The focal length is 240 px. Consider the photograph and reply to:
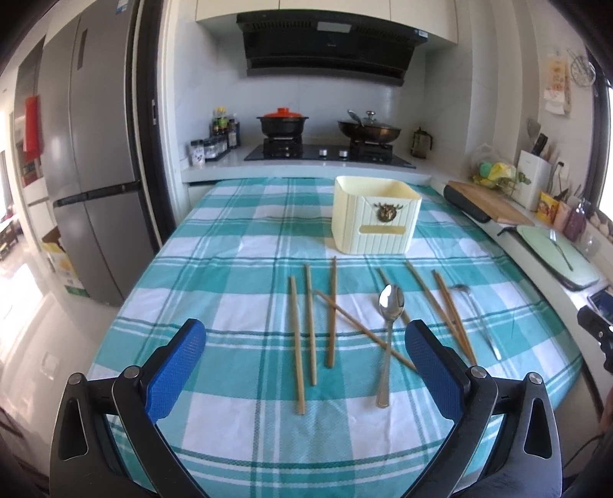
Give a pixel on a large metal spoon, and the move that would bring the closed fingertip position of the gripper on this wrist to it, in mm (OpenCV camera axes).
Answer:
(388, 337), offset (113, 78, 161)

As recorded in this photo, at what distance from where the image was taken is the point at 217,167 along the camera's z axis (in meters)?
0.831

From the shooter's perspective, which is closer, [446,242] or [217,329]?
[217,329]

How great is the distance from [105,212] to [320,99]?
4.218 feet

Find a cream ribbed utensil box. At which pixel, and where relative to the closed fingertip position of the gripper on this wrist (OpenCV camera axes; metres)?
(374, 215), offset (0.126, -0.105, 0.283)

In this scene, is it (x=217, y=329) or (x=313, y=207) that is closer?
(x=217, y=329)

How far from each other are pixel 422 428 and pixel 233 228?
0.532m

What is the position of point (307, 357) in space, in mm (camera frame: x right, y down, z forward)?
(3, 128, 274)

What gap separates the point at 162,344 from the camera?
26.8 centimetres

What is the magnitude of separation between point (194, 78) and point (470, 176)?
1377mm

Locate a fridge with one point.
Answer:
[88,153]

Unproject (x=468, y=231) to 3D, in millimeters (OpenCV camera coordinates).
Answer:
(486, -67, 579)

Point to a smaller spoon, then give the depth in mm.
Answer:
(479, 318), 312 mm

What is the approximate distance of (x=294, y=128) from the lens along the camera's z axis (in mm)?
980

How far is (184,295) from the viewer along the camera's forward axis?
0.353 m

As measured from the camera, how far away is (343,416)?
20.6 cm

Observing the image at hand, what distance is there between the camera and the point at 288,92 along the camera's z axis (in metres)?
1.125

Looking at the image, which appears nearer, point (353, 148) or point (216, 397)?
point (216, 397)

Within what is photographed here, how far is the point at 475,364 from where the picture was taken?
0.786 ft

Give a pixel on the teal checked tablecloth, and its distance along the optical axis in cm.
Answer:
[238,245], 47.8 cm

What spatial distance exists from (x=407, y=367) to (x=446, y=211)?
2.025 feet

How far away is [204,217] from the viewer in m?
0.590
